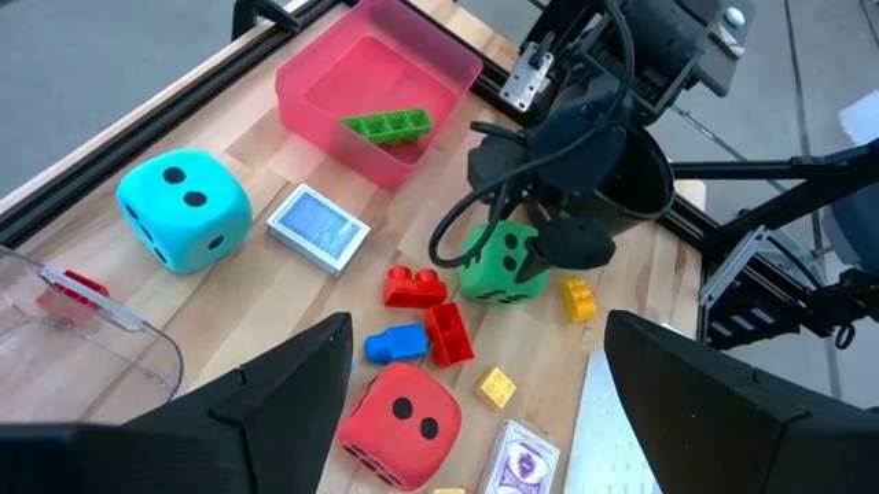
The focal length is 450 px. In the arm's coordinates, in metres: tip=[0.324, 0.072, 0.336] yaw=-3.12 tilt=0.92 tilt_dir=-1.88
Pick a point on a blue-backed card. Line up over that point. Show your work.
Blue-backed card: pixel (317, 225)
Spot straight below the gripper: (303, 449)
Gap right in the image ≈ -0.018 m, ignoring height (the point only appears right of the landing spot because of the viewpoint)
Gap up in the image ≈ 0.217 m
Image right, in the arm's axes = (cos(yaw), sin(yaw)) = (cos(-3.12), sin(-3.12)) = (-1.000, -0.022)
Image up, in the arm's axes = (-sin(yaw), cos(yaw)) = (0.022, -1.000)
Move = gap right * image right + gap up * image up = -0.018 * (-1.000, -0.022) + 0.217 * (0.022, -1.000) = (0.023, -0.217) m
Target = tip + move = (0.324, 0.072) + (0.023, -0.217) = (0.347, -0.145) m
Distance to move = sqrt(0.023^2 + (-0.217)^2) = 0.218 m
Lined up to begin with (within 0.02 m)? 0.218 >= 0.02, so no
